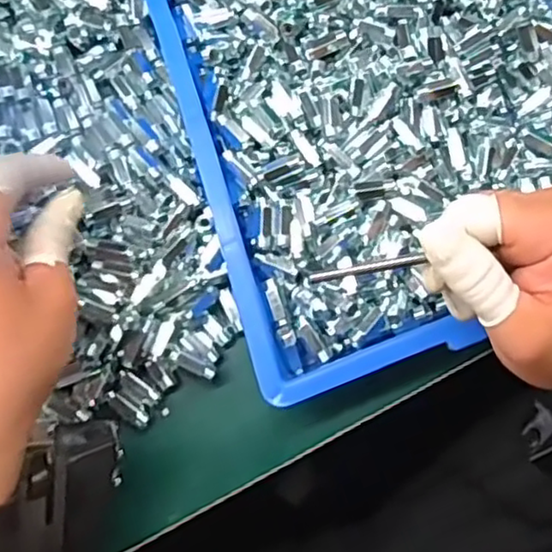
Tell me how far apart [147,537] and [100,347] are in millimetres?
104

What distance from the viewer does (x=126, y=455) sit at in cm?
40.7

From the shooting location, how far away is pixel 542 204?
0.919 feet

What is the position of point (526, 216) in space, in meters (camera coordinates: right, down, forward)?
(0.111, -0.027, 0.277)

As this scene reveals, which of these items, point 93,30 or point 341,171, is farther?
point 93,30

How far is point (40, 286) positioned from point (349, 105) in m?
0.194

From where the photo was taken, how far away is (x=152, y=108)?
42.7cm

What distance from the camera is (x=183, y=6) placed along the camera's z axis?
15.97 inches

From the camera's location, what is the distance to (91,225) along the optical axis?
405 millimetres

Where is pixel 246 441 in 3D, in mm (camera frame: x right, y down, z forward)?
(-14, 91, 409)

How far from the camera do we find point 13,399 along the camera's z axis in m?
0.308

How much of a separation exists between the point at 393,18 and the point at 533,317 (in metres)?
0.214

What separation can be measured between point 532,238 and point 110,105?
0.927 feet

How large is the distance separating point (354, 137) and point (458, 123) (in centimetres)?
6.7

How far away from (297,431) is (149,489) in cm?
8.6

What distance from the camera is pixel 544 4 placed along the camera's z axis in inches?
14.97

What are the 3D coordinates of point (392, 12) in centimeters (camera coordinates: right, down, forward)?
(7.3, -16.7, 38.2)

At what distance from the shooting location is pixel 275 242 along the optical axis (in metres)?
0.387

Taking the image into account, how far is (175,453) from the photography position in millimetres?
407
